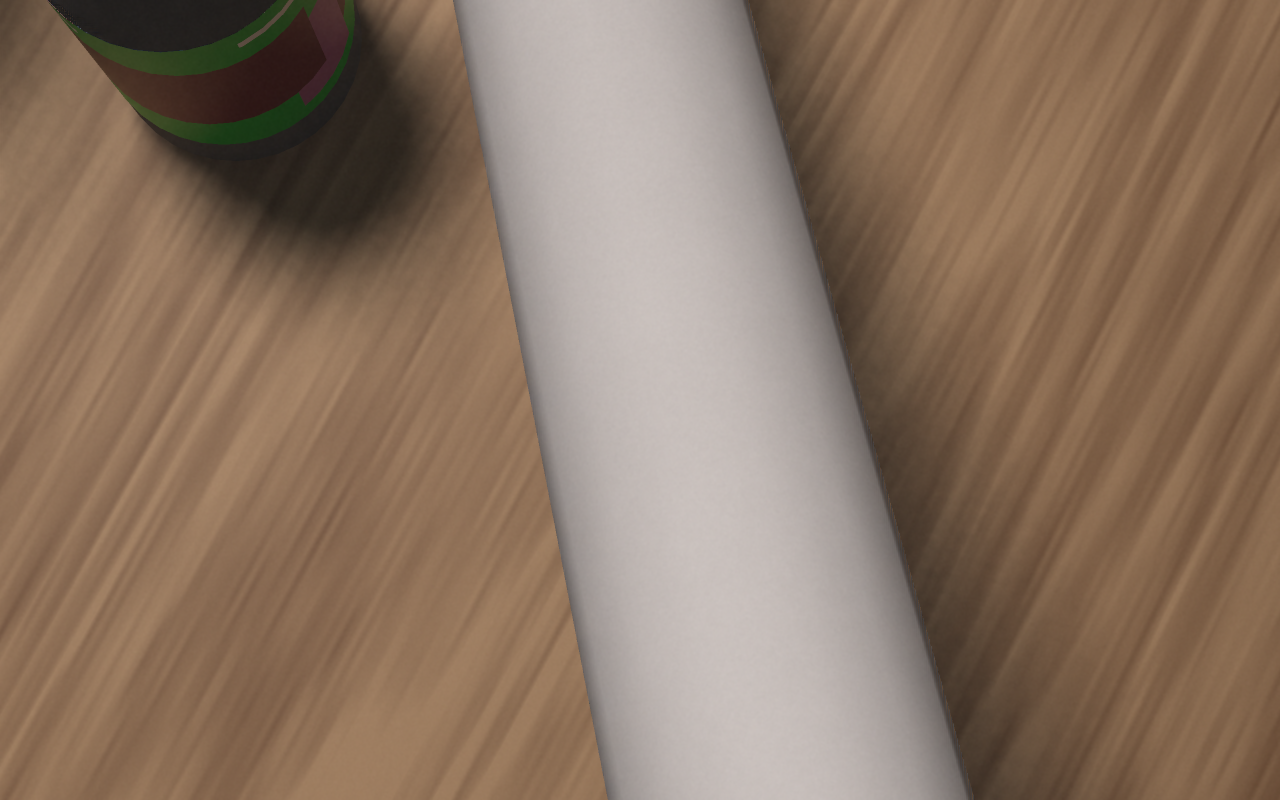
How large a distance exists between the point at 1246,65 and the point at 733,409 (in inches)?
9.97

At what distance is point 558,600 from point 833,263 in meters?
0.090

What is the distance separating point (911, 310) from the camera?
0.493 meters

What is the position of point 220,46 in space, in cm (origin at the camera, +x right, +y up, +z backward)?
(-7.3, 6.2, -41.6)

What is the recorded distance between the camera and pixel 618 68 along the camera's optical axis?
1.043 ft

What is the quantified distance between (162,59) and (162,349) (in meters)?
0.089

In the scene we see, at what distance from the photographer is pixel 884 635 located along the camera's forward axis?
277 millimetres

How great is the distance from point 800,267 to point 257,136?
0.199m

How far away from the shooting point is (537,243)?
1.028 ft

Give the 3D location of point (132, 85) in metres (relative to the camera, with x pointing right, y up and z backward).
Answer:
(-0.095, 0.059, -0.445)

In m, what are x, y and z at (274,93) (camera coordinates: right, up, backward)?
(-0.070, 0.059, -0.456)

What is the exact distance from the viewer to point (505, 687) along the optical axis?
1.583 ft

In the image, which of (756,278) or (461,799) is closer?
(756,278)

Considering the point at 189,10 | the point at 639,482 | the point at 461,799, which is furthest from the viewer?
the point at 461,799

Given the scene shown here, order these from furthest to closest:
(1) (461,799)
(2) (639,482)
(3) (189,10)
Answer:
(1) (461,799) > (3) (189,10) > (2) (639,482)

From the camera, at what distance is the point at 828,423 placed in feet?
0.960

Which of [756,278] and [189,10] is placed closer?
[756,278]

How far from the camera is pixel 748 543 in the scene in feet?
0.913

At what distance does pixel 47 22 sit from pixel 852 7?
16.9 cm

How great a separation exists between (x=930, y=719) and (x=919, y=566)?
8.40 inches

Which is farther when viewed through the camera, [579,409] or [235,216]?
[235,216]

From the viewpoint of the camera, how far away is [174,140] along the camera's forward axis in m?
0.489

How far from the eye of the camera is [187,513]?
0.486 metres
